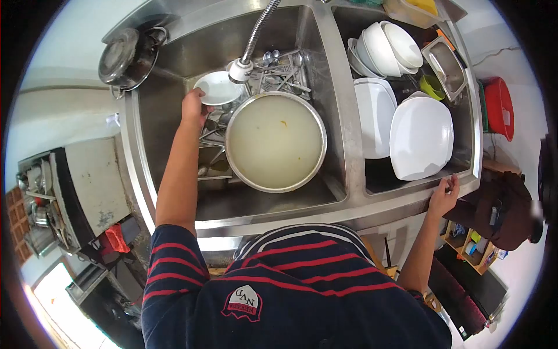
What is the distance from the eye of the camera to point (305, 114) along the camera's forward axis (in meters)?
0.439

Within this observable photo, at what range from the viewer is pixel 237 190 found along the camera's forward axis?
60.3 centimetres

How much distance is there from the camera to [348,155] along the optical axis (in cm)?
37.2

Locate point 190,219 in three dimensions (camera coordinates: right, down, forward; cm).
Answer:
(-19.4, 8.9, 34.7)

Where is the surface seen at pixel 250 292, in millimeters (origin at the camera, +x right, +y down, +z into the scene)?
(-38, 143, 190)

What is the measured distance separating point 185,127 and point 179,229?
225 mm

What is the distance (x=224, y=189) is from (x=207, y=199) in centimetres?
8.8

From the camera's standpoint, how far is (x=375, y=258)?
1107 mm

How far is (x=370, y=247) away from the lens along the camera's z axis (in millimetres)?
1274

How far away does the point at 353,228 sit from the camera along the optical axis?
0.398 m

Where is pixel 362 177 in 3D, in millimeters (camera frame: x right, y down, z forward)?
(191, -3, 386)

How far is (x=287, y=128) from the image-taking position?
1.503ft

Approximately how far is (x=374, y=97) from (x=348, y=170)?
251 millimetres

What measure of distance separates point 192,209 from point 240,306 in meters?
0.257

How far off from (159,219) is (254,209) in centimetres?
32.5

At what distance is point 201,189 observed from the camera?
2.072 feet

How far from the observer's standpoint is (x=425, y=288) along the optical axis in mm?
280
